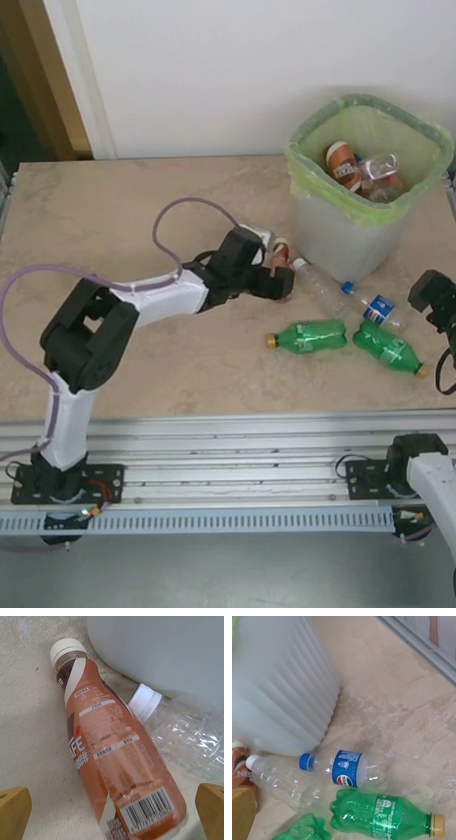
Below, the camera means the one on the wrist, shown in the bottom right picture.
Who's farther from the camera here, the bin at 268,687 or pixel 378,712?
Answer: It's pixel 378,712.
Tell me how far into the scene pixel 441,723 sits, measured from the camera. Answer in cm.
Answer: I'd estimate 37.8 centimeters.
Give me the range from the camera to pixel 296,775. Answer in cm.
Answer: 38.0 centimeters or so.
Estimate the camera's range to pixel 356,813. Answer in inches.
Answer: Around 12.4 inches.
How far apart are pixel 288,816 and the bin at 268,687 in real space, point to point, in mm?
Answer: Looks like 249 millimeters.
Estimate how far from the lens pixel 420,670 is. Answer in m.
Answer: I'd estimate 0.436 meters.
